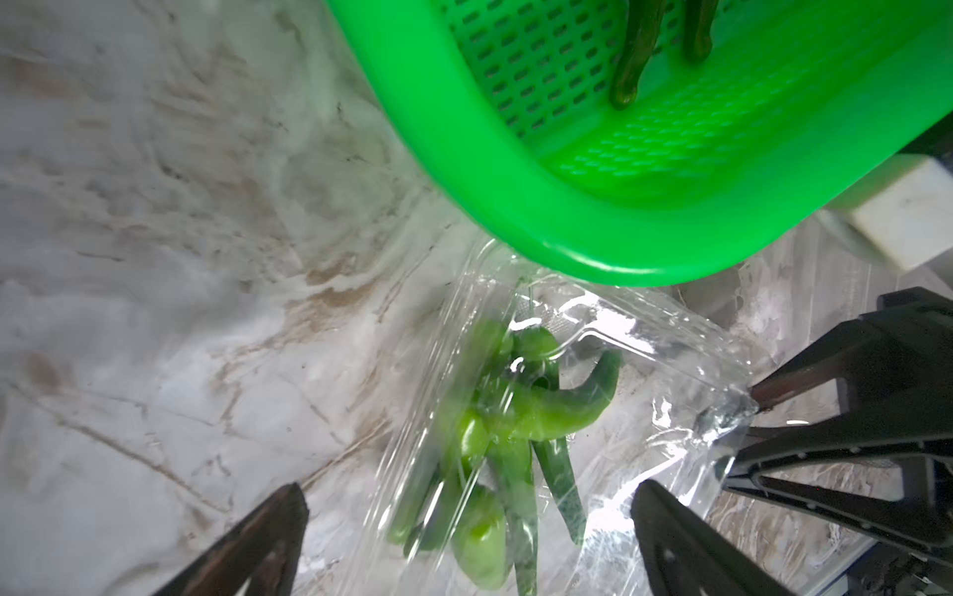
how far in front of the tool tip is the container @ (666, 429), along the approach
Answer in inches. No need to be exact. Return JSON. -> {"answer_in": 4}
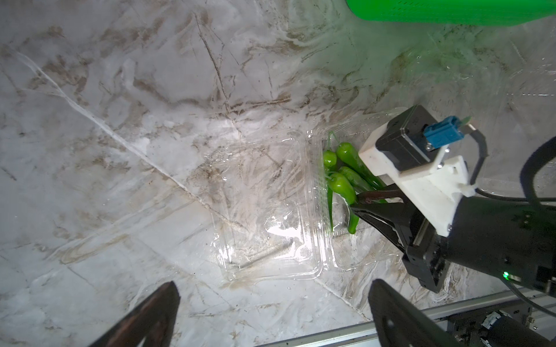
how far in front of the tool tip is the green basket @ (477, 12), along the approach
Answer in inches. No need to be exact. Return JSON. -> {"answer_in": 9}
